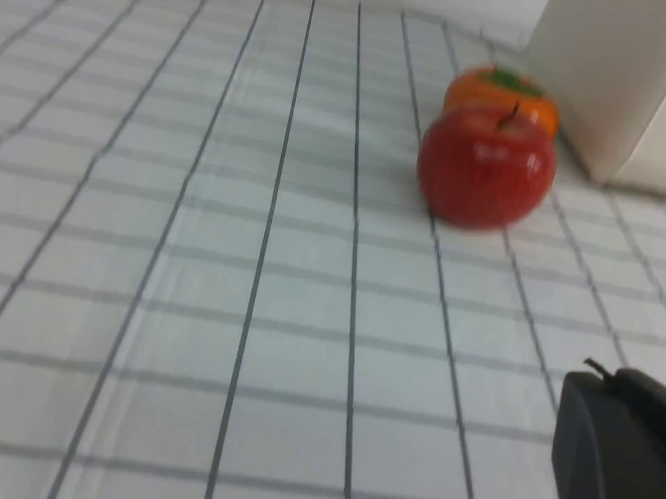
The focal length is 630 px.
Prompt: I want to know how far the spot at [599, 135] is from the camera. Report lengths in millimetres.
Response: 446 millimetres.

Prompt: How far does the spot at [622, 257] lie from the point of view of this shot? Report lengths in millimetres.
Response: 410 millimetres.

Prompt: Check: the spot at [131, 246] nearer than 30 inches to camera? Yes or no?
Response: Yes.

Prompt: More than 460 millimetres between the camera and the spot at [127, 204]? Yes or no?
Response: No.

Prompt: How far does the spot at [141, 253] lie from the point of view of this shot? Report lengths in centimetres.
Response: 30.7 centimetres.

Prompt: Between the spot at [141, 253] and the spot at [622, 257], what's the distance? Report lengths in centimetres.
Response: 30.3 centimetres.

